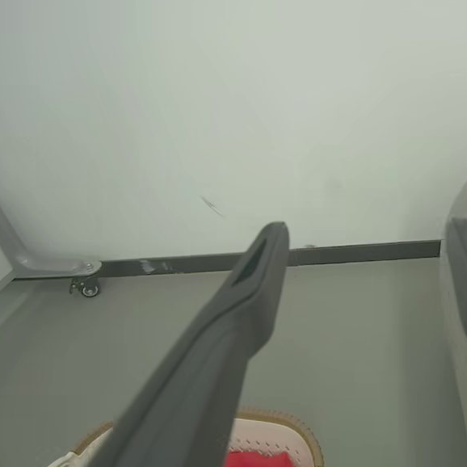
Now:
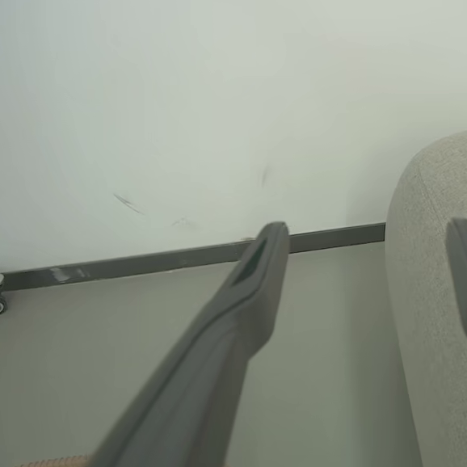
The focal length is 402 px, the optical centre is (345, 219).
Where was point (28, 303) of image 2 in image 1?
[118, 289]
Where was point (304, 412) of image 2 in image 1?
[358, 400]
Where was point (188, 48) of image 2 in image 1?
[280, 79]
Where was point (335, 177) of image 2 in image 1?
[395, 194]
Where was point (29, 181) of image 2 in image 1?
[134, 183]
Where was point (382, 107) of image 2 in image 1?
[442, 134]
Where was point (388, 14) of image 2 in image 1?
[453, 54]
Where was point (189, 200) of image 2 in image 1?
[264, 208]
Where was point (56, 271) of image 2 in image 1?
[145, 262]
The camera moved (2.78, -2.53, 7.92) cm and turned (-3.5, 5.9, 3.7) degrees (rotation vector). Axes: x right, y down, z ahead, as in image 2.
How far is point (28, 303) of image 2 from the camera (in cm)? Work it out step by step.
In image 1: (118, 289)
Lens distortion: too large to triangulate
Estimated depth ≈ 77.4 cm
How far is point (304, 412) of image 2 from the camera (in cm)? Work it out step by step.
In image 1: (358, 400)
Lens distortion: small
Corrected for the turn = (358, 400) rotated by (3.5, -5.9, -3.7) degrees = (327, 371)
Parallax in y = 371 - 412 = -41 px
Pixels from centre = 371 - 219 = 152 px
Depth = (focal length · move down - pixels from centre · move ahead) / parallax = (402 · (-2.53) - 152 · 7.92) / (-41) = (-1017.06 - 1203.84) / (-41) = -2220.9 / (-41) = 54.2 cm
